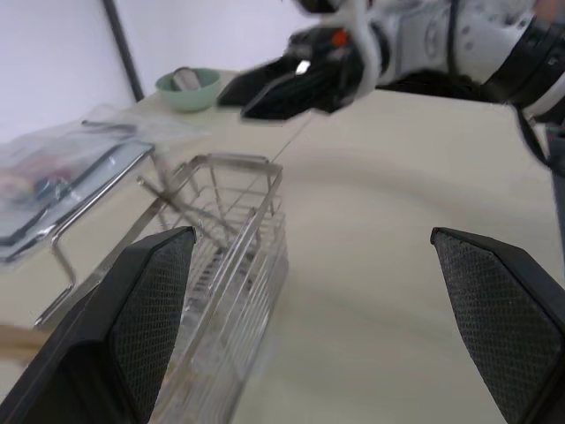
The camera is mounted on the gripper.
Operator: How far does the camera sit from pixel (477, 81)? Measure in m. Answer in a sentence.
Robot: From where the picture was taken, pixel (477, 81) is about 0.272m away.
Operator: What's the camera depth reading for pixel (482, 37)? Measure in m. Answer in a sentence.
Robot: From where the picture was taken, pixel (482, 37) is about 0.248m away.
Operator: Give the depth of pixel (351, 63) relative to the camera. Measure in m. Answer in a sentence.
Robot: Pixel (351, 63) appears at a camera distance of 0.236m.
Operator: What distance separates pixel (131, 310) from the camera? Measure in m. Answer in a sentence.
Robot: The photo places pixel (131, 310) at a depth of 0.063m.
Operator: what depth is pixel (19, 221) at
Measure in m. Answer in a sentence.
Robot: Looking through the camera, pixel (19, 221) is about 0.468m away.
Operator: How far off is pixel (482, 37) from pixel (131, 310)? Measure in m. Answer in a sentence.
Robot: The distance of pixel (131, 310) from pixel (482, 37) is about 0.291m.
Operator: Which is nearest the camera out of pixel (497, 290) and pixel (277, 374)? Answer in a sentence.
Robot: Between pixel (497, 290) and pixel (277, 374), the lens is nearest to pixel (497, 290).
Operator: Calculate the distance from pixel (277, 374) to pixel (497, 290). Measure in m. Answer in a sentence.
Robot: The actual distance between pixel (277, 374) and pixel (497, 290) is close to 0.255m.
